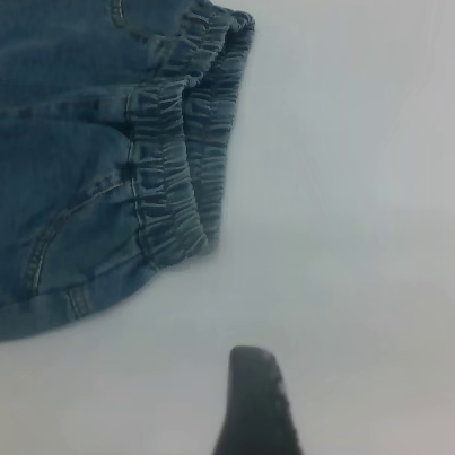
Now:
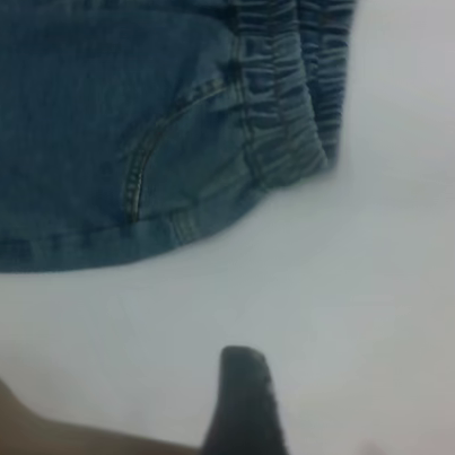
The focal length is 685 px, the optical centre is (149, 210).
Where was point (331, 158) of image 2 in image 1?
[212, 241]
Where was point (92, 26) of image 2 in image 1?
[6, 133]
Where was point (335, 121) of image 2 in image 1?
[216, 213]
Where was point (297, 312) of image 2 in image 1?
[182, 380]
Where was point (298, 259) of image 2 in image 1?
[184, 332]
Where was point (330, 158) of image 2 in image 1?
[211, 241]
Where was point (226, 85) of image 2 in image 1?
[122, 181]
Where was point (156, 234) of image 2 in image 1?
[53, 306]
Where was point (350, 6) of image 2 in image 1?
[228, 126]
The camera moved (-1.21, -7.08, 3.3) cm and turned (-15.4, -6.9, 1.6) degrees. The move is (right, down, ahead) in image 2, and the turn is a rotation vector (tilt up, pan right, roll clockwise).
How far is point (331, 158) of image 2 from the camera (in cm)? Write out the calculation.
Match in image 1: (212, 241)
Lens distortion: small
Without the rotation = (212, 241) rotated by (15.4, 6.9, -1.6) degrees = (298, 50)
Disparity in y = 50 - 158 = -108 px
Pixels from centre = 50 - 210 = -160 px
Depth = (focal length * move down - pixels from centre * move ahead) / disparity = (685 * (-7.08) - (-160) * 3.3) / (-108) = (-4849.8 - (-528)) / (-108) = -4321.8 / (-108) = 40.0 cm
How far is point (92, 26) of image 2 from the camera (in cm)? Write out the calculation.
Match in image 1: (6, 133)
Lens distortion: small
Without the rotation = (6, 133) rotated by (15.4, 6.9, -1.6) degrees = (79, -58)
Disparity in y = -58 - 26 = -84 px
Pixels from centre = -58 - 210 = -268 px
Depth = (focal length * move down - pixels from centre * move ahead) / disparity = (685 * (-7.08) - (-268) * 3.3) / (-84) = (-4849.8 - (-884.4)) / (-84) = -3965.4 / (-84) = 47.2 cm
